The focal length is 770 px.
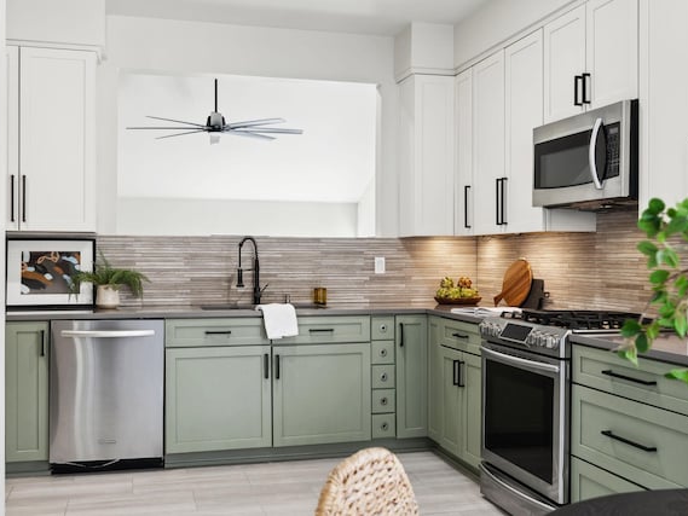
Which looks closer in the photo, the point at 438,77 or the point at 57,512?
the point at 57,512

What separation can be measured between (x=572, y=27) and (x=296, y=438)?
2672 millimetres

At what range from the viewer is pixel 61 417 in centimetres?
416

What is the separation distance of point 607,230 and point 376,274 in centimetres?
173

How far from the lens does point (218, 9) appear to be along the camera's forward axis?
461cm

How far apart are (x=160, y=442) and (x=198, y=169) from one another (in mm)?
5234

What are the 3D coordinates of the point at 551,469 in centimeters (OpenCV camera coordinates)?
(86, 88, 321)

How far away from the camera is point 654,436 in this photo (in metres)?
2.65

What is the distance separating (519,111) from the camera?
4.15m

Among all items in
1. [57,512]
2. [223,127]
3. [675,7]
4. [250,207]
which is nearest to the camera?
[675,7]

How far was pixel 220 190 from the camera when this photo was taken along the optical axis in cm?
955

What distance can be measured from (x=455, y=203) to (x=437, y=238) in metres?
0.39

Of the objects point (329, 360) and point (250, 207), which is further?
point (250, 207)

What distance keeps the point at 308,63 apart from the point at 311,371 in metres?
2.02

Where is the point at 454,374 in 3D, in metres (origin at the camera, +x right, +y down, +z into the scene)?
(0.62, 0.65, 4.33)

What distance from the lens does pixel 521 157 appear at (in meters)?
4.15

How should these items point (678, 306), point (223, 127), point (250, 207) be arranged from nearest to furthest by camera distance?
1. point (678, 306)
2. point (223, 127)
3. point (250, 207)

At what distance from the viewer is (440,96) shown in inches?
195

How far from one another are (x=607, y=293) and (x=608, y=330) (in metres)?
0.86

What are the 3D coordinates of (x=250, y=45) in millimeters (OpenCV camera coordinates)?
(-599, -1370, 4956)

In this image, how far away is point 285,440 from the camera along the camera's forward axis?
14.7ft

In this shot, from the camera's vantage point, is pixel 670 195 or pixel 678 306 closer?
pixel 678 306

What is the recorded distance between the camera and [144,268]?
190 inches
